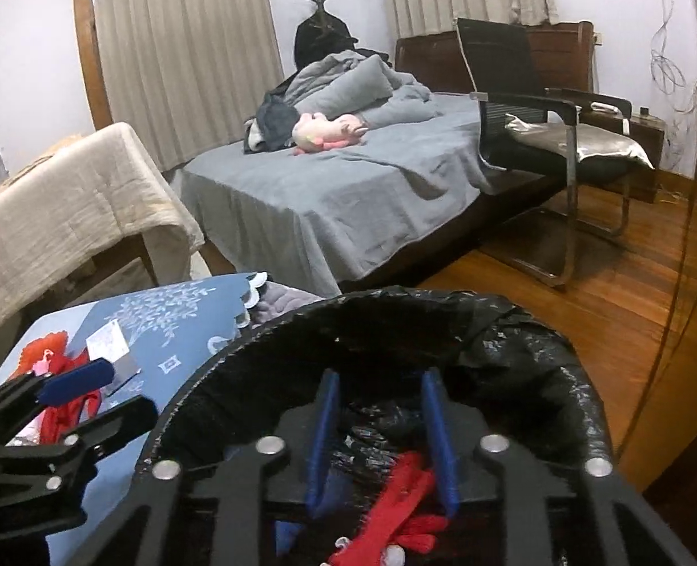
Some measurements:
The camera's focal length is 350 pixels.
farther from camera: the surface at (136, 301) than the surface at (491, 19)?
no
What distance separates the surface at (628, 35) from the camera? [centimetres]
120.6 cm
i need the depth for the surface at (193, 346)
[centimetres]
36.4 cm
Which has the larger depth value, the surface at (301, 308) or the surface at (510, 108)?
the surface at (510, 108)
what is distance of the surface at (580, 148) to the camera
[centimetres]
79.3 cm
